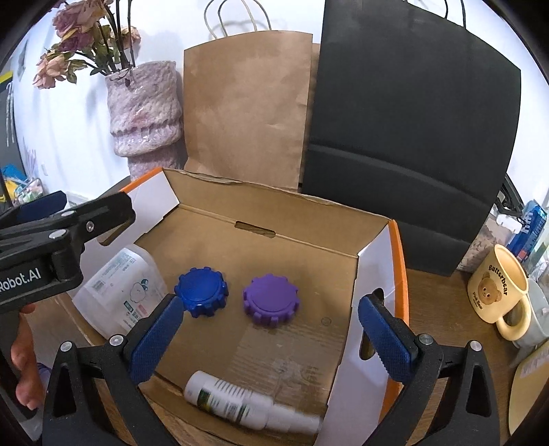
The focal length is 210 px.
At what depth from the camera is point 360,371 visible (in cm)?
11.9

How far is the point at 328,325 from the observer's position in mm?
180

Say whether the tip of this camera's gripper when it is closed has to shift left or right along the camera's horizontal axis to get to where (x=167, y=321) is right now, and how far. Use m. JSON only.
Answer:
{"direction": "left", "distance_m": 0.050}

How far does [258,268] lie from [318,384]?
137mm

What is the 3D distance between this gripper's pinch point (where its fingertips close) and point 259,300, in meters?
0.059

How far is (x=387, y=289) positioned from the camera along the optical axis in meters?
0.151

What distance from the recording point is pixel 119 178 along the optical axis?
0.481 m

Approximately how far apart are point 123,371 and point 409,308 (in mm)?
258

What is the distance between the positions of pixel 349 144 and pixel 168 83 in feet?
0.897

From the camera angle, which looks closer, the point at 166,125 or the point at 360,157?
the point at 360,157

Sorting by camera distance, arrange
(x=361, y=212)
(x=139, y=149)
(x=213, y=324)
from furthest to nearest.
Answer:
(x=139, y=149) > (x=361, y=212) > (x=213, y=324)

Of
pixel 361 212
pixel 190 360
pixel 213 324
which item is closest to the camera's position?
pixel 190 360

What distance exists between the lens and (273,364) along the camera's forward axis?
0.496 ft

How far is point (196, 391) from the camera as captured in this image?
107 mm

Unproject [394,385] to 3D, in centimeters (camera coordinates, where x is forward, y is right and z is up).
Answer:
(8.1, 7.0, -8.7)

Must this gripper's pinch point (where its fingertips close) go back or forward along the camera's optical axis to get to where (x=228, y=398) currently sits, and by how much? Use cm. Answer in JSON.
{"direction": "back", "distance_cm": 2.4}

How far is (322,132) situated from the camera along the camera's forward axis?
0.189m

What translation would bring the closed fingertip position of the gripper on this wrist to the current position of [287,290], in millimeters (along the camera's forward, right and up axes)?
(62, 14, -17)

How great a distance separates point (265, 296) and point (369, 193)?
0.501 ft

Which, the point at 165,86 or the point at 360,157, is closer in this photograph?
the point at 360,157

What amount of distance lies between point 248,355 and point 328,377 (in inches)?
2.80

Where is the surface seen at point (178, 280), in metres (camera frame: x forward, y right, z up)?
(0.211, -0.102, -0.052)

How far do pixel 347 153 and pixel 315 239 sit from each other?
0.360ft

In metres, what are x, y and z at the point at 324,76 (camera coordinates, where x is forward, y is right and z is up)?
(0.154, 0.050, 0.147)

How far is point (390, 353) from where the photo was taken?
0.213 ft

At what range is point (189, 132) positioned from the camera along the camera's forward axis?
0.291 meters

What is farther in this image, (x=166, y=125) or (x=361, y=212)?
(x=166, y=125)
